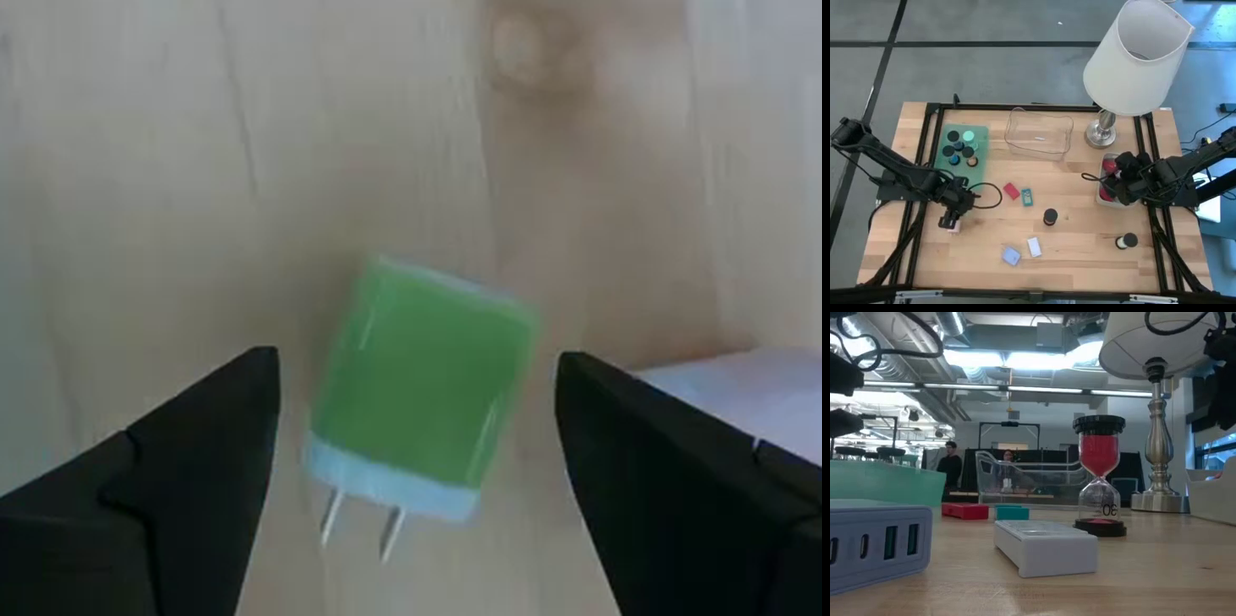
State the distance between the gripper fingertips and the green plug block near 423,386. (in inches) Leave out the unit.
Answer: 0.6
State the distance between the gripper fingertips and the white block near 767,399. (in inches) Leave out the unit.
Answer: 2.7
